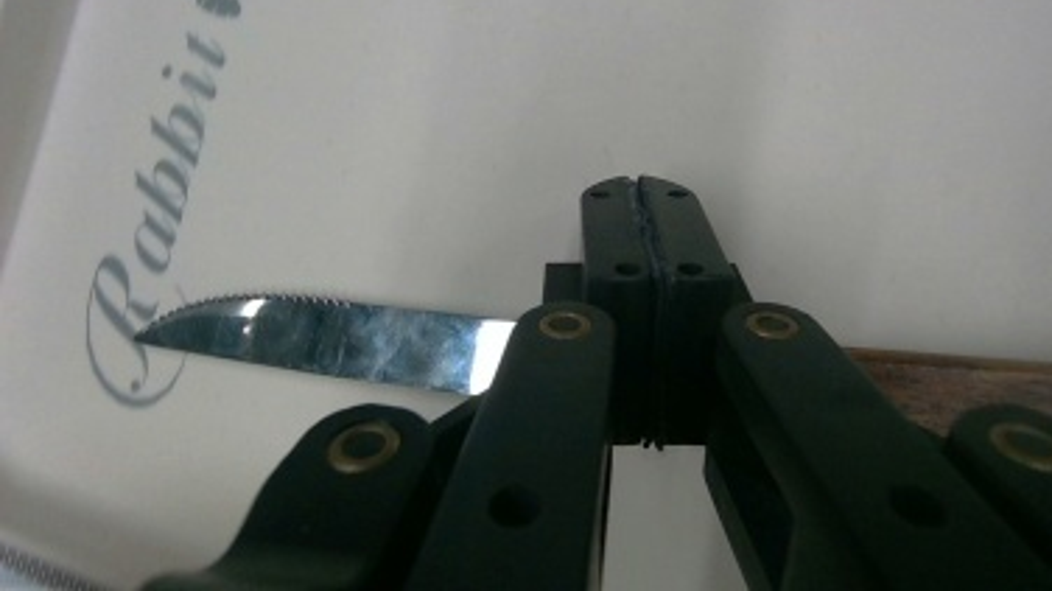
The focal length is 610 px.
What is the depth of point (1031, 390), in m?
0.082
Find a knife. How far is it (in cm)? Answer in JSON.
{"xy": [337, 340], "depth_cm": 12.3}
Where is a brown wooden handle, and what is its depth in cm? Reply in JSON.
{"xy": [1033, 387], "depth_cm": 8.3}
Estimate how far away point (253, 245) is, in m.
0.132
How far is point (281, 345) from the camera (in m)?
0.127
